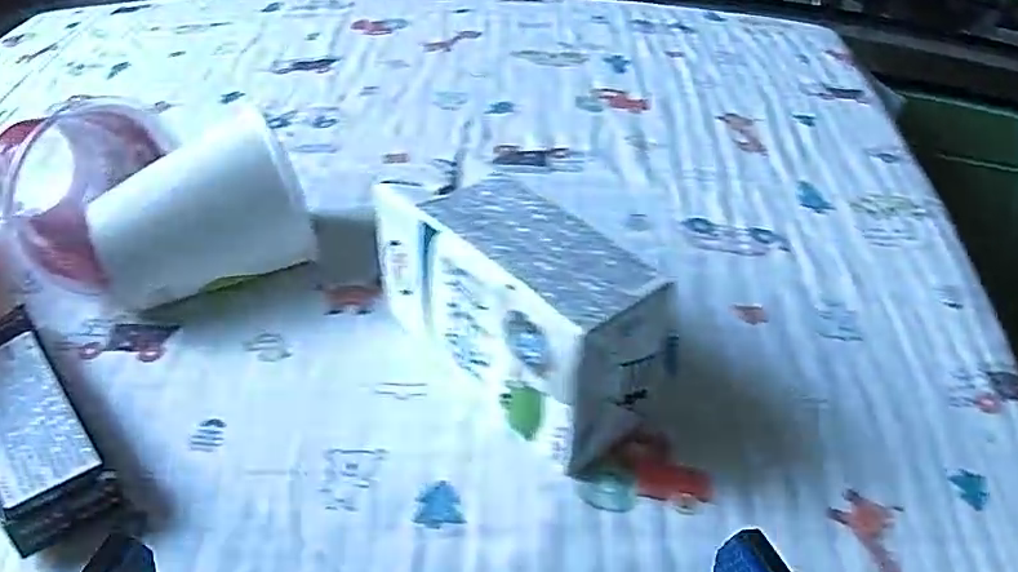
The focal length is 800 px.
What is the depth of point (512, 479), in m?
0.262
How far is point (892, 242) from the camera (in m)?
0.355
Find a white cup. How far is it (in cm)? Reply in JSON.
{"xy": [207, 213], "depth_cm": 31.0}
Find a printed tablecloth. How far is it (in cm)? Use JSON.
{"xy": [432, 549], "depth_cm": 24.4}
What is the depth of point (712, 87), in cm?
49.1
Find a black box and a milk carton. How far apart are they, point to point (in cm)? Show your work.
Black box: at (32, 426), depth ≈ 26.3 cm
Milk carton: at (536, 304), depth ≈ 23.2 cm
Difference in the image plane ≈ 18.0 cm
Depth difference = 26.3 − 23.2 = 3.1 cm
Straight-line distance = √(difference in the image plane² + depth difference²) = √(18.0² + 3.1²) = 18.3 cm
